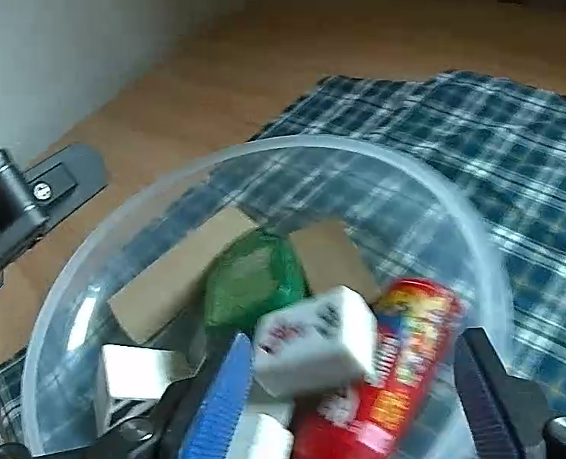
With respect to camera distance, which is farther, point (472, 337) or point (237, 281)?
point (237, 281)

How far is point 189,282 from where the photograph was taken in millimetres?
219

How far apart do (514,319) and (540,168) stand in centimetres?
9.5

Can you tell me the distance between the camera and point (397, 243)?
0.204 m

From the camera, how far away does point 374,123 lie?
11.01 inches

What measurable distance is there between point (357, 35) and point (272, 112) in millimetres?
133

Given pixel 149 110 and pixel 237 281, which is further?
pixel 149 110

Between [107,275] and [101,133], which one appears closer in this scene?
[107,275]

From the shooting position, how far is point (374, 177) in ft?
0.694

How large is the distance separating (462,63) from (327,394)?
267mm

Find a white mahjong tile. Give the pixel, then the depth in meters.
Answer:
[317,340], 0.138 meters

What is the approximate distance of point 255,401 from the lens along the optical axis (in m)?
0.154

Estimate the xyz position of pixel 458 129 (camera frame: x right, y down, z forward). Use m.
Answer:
(0.101, -0.058, 0.251)

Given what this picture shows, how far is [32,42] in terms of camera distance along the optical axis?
1.449ft

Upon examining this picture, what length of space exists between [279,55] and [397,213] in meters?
0.246

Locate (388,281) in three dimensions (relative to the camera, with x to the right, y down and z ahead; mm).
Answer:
(44, 22, 190)

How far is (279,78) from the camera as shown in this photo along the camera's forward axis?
0.362m

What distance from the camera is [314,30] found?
42.1 cm

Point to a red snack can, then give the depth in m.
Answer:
(384,397), 0.135 m
